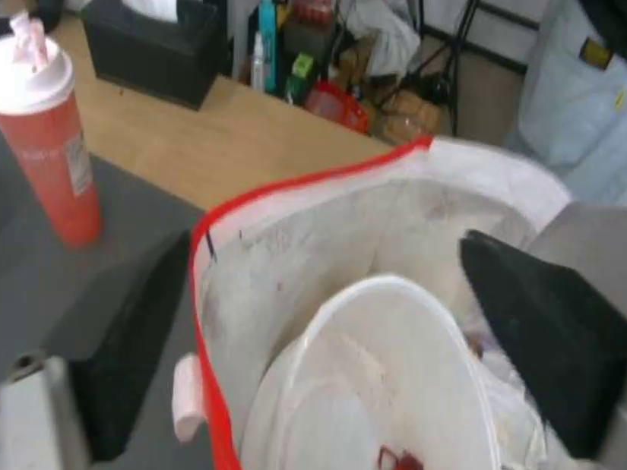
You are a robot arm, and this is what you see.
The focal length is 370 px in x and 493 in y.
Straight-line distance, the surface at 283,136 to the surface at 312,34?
Roughly 52.1 cm in a straight line.
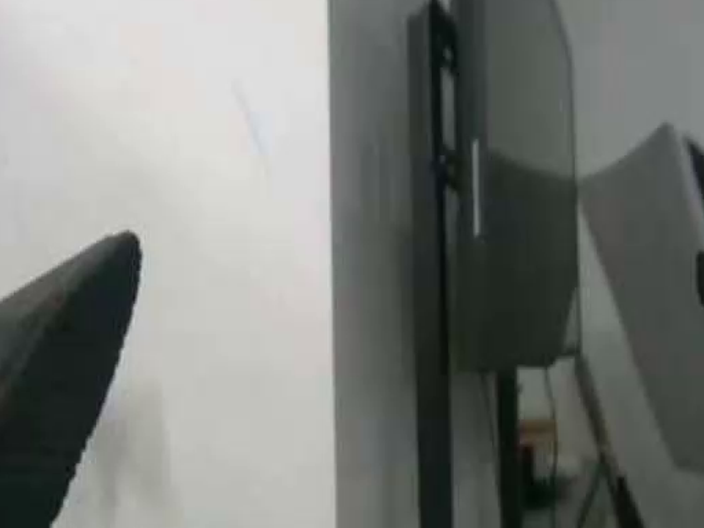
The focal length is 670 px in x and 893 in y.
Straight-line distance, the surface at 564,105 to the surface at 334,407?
Roughly 72.8 cm in a straight line.
